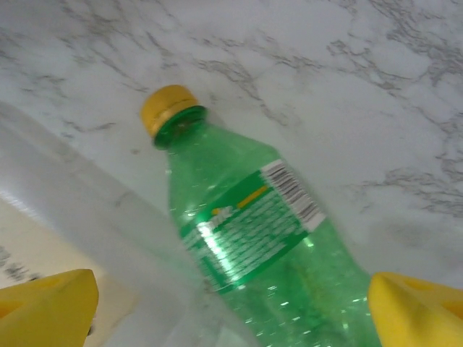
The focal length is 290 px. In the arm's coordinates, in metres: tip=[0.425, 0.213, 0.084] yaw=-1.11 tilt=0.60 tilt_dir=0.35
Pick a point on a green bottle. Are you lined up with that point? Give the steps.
Green bottle: pixel (260, 246)
Going straight down, the gripper lands at: (230, 279)
Error right in the image ≈ 0.010 m
Error up in the image ≈ 0.012 m
Image right, in the arm's axes = (cos(yaw), sin(yaw)) = (cos(-1.11), sin(-1.11)) = (0.445, -0.896)
Image up, in the arm's axes = (-sin(yaw), cos(yaw)) = (0.896, 0.445)
Move = error right × image right + error up × image up = 0.010 × (0.445, -0.896) + 0.012 × (0.896, 0.445) = (0.015, -0.004) m
Target = tip + move = (0.425, 0.213) + (0.015, -0.004) = (0.440, 0.209) m
Length of the move = √(0.015² + (-0.004)²) = 0.016 m
Lined up (within 0.02 m)? 0.016 < 0.02, so yes
